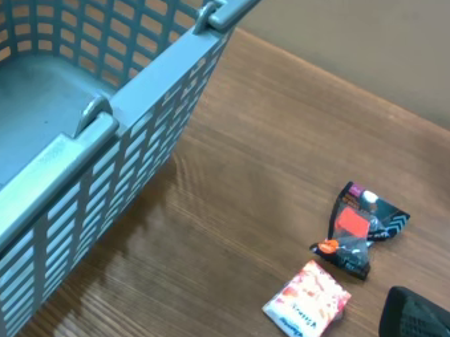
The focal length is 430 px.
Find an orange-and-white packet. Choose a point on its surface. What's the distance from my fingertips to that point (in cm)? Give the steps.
Where the fingertips would meet: pixel (162, 311), depth ≈ 9.5 cm
Orange-and-white packet: pixel (308, 303), depth ≈ 40.7 cm
Ahead = object depth − fingertip depth = 40.7 − 9.5 = 31.2 cm
Right of the fingertips ≈ 13.6 cm
Down from the fingertips ≈ 10.3 cm
Total distance = √(ahead² + right² + down²) = √(31.2² + 13.6² + 10.3²) = 35.6 cm
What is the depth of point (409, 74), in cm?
65.0
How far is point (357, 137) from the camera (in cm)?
61.0
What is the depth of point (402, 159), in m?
0.599
